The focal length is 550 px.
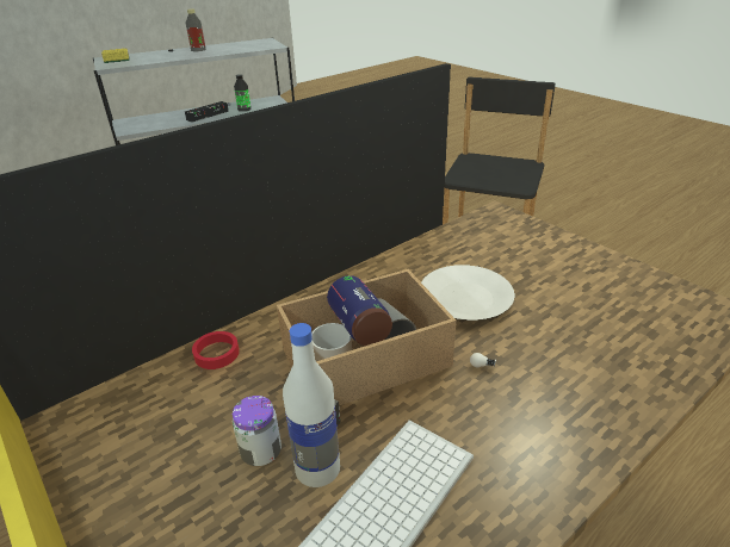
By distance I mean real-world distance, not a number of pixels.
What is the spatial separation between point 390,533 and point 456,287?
659 mm

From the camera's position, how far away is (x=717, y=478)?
1754mm

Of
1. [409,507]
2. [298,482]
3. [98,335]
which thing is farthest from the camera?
[98,335]

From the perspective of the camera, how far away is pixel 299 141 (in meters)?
1.44

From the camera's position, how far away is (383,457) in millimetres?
918

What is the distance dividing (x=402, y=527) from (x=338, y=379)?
0.28m

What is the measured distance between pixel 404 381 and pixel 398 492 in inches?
10.10

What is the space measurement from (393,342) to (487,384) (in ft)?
0.71

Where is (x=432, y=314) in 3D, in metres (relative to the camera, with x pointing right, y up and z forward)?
(0.139, -0.084, 1.126)

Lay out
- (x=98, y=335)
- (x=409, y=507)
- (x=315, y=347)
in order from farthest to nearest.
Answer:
(x=98, y=335) > (x=315, y=347) > (x=409, y=507)

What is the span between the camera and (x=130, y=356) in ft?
4.57

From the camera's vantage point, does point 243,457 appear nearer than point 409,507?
No

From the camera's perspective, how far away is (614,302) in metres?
1.27

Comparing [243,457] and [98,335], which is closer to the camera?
[243,457]

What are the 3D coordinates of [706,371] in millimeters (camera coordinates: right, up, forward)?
(678, -194, 1081)

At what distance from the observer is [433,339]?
3.447 ft

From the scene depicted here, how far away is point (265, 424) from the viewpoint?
88.6 cm

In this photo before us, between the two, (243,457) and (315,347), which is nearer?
(243,457)

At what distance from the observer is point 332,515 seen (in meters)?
0.83

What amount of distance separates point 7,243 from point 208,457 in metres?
0.60

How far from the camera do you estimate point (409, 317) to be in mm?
1247

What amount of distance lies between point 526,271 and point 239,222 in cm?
75.3

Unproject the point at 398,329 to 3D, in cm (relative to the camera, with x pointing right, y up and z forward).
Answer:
(7.2, -11.9, 115.7)
